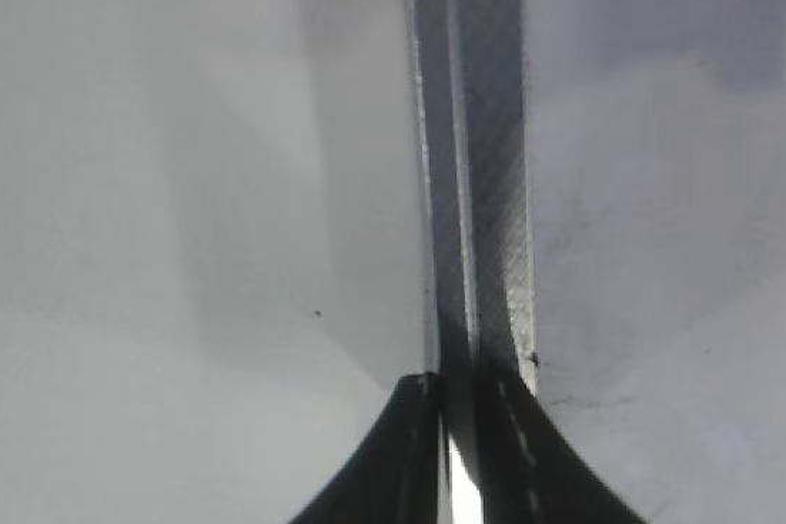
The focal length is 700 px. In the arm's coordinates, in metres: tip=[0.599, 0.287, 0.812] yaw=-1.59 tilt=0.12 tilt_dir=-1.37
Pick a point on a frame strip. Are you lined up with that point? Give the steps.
Frame strip: at (485, 207)
Spot straight below the gripper: (462, 431)
Offset right in the picture ≈ 0.003 m
Offset up in the picture ≈ 0.041 m
Picture right, in the arm's axes = (cos(yaw), sin(yaw)) = (cos(-1.59), sin(-1.59)) = (-0.019, -1.000)
Picture up, in the arm's axes = (-sin(yaw), cos(yaw)) = (1.000, -0.019)
Move = offset right × picture right + offset up × picture up = 0.003 × (-0.019, -1.000) + 0.041 × (1.000, -0.019) = (0.041, -0.004) m
New position = tip + move = (0.599, 0.287) + (0.041, -0.004) = (0.640, 0.283) m
Distance to move = √(0.041² + (-0.004)²) = 0.041 m
Lined up (within 0.02 m)? 0.041 ≥ 0.02, so no
